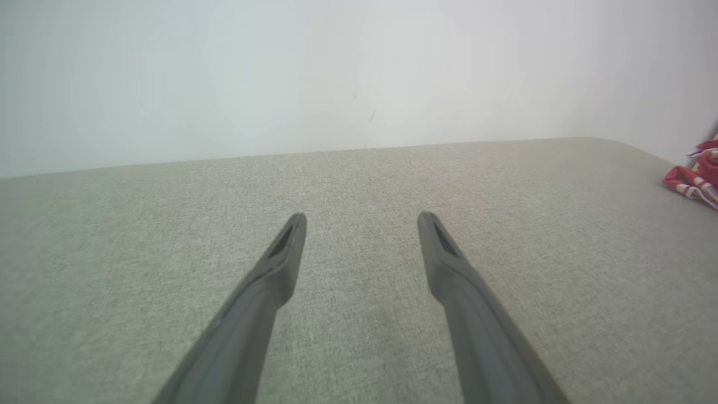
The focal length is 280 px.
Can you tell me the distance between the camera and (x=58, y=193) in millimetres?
242

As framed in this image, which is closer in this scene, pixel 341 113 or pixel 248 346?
pixel 248 346

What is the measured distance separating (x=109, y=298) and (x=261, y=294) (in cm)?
13.9

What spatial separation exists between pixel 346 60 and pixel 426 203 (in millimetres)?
342

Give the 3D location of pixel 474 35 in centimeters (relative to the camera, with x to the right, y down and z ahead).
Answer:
(21.0, -32.9, 49.3)

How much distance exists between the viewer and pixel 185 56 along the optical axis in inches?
15.49

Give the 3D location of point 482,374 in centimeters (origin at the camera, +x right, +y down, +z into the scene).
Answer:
(2.8, 3.8, 6.3)

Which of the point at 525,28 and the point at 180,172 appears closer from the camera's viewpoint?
the point at 180,172

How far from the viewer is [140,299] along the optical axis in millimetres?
147

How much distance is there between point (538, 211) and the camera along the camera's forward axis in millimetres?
240

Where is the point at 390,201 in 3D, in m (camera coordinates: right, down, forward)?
(0.026, -0.011, 0.241)

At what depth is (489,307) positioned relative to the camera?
7.2 cm

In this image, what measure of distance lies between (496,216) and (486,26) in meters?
0.45

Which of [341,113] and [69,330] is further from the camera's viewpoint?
[341,113]

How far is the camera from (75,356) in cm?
12.0

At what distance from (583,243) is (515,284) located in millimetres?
85

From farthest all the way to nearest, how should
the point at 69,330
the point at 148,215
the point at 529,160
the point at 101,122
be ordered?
the point at 101,122 > the point at 529,160 > the point at 148,215 > the point at 69,330

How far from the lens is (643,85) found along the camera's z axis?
26.21 inches

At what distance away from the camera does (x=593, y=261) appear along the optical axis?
19.3 cm

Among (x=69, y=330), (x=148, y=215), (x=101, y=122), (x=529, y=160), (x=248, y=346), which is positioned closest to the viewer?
(x=248, y=346)

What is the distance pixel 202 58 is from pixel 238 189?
28.9cm

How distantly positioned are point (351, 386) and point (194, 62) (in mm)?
481

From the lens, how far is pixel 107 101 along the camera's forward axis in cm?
39.2
